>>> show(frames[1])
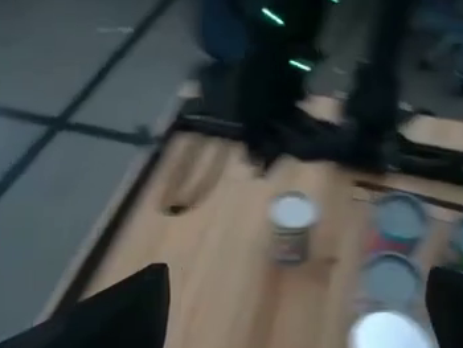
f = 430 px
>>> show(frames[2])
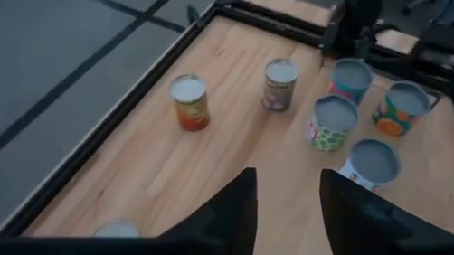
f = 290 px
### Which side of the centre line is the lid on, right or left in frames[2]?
right

